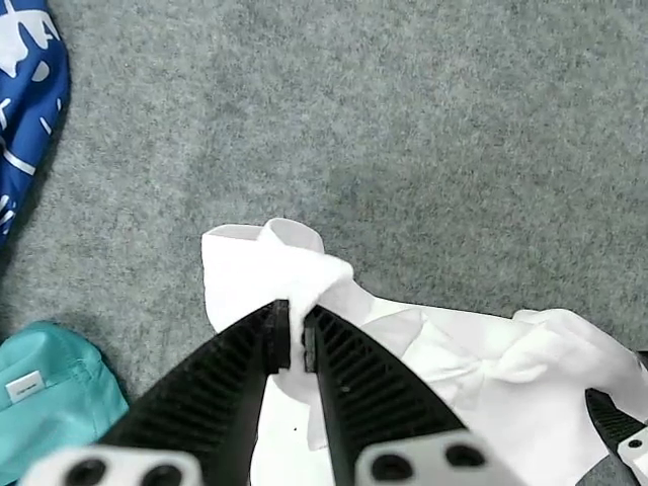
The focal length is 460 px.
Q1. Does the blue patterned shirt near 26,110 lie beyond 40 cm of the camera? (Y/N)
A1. N

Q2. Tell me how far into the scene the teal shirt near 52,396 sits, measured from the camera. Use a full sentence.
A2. The teal shirt near 52,396 lies at roughly 22.7 cm from the camera.

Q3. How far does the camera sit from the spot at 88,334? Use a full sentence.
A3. The estimated depth of the spot at 88,334 from the camera is 25.7 cm.

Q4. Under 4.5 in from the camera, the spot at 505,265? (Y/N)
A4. N

